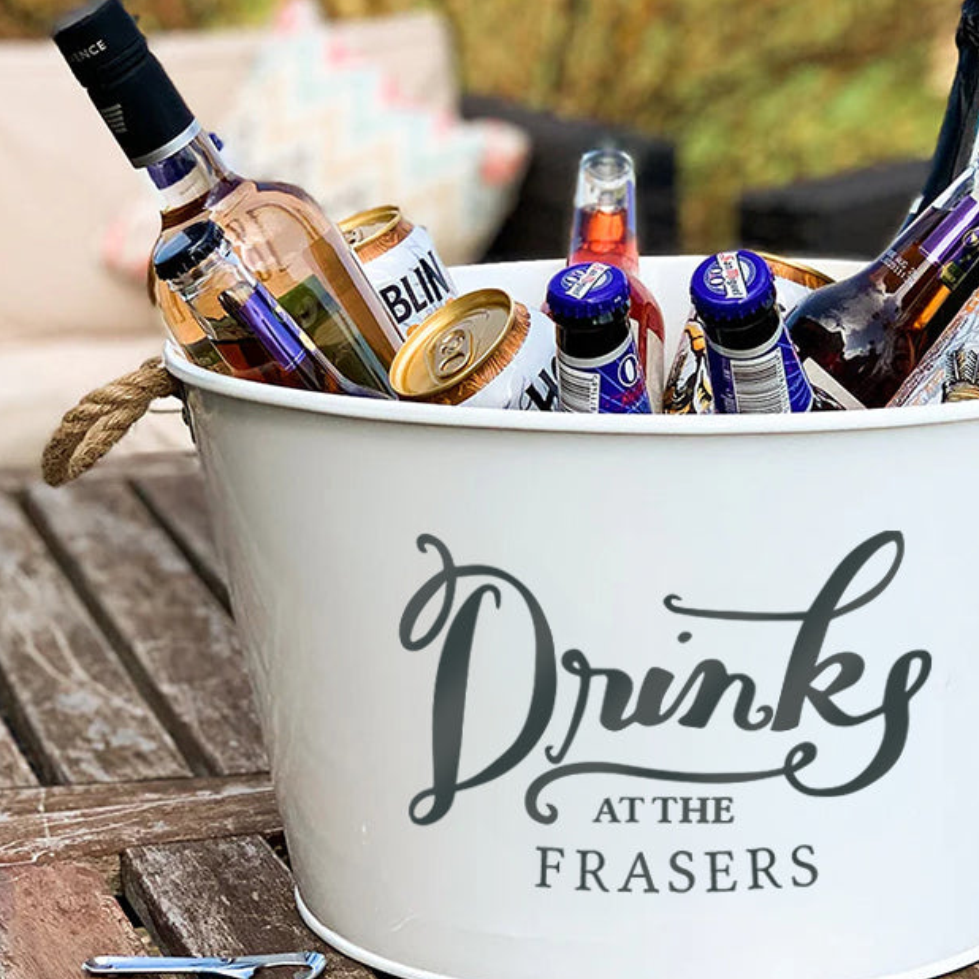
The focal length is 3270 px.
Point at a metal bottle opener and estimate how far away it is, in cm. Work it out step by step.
Location: (216, 968)
Endpoints: (83, 965), (323, 970)
Span in the image = √((323 - 83)² + (970 - 965)²) = 240 px
True span ≈ 9.9 cm
Depth = focal length · true span / span in the image = 3270 · 9.9 / 240 = 134.9 cm
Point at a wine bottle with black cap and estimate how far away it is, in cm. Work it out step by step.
Location: (228, 200)
Endpoints: (64, 19), (390, 392)
Span in the image = √((390 - 64)² + (392 - 19)²) = 495 px
True span ≈ 21.1 cm
Depth = focal length · true span / span in the image = 3270 · 21.1 / 495 = 139.4 cm
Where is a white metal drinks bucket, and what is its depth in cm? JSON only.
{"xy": [666, 675], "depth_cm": 125.8}
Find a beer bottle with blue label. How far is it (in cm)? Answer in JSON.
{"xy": [911, 282], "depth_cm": 145.6}
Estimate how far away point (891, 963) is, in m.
1.337
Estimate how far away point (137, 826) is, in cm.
148.5
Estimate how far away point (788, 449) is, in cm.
123.2
